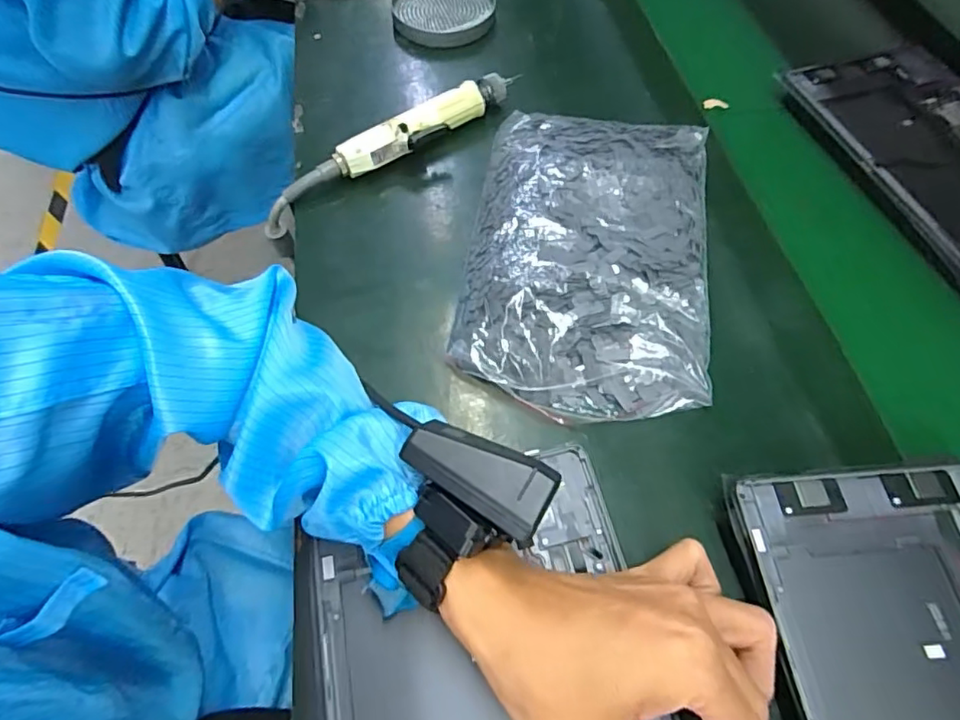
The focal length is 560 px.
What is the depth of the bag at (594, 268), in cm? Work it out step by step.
Opposite edges: (575, 116), (575, 423)
True span ≈ 24.2 cm
Span in the image = 423 − 116 = 307 px
Depth = focal length × true span ÷ span in the image = 560 × 24.2 ÷ 307 = 44.1 cm
